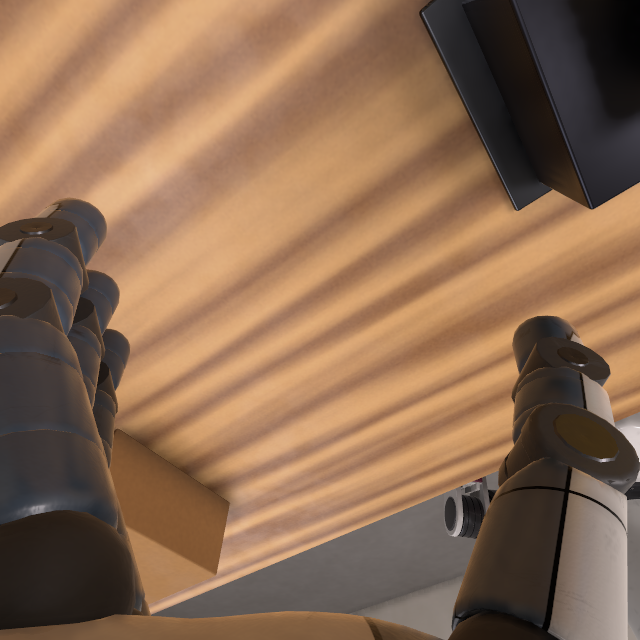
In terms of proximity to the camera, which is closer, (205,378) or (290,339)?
(290,339)

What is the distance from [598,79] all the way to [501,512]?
20.7 centimetres

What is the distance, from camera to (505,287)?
0.319 meters

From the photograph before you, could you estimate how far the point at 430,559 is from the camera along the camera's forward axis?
1956mm

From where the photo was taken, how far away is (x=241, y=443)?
41.4 centimetres

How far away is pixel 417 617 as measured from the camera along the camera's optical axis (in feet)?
6.699

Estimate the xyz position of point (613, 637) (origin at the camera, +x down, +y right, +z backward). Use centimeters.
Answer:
(4.4, 4.1, -5.6)

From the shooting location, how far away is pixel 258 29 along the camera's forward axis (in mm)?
227

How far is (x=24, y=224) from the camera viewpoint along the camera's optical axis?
9.6 cm

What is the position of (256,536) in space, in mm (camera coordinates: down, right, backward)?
(275, -81, -510)

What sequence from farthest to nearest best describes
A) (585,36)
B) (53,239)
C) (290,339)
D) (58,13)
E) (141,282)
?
(290,339) > (141,282) > (58,13) > (585,36) > (53,239)

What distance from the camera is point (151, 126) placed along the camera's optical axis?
25.3cm

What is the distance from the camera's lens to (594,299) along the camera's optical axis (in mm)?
326

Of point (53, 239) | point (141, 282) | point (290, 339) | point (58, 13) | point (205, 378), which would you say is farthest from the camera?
point (205, 378)

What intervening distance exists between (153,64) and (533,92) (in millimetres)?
210

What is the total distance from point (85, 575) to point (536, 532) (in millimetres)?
66

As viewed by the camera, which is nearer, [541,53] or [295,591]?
[541,53]

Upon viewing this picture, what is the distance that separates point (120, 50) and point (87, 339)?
0.212 metres

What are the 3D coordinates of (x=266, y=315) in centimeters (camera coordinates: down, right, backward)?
(-0.4, -4.4, -33.0)

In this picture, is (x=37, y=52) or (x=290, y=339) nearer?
(x=37, y=52)

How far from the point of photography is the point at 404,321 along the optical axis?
0.335 meters

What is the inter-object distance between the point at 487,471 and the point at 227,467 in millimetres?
286

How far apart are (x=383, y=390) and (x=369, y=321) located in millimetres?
80
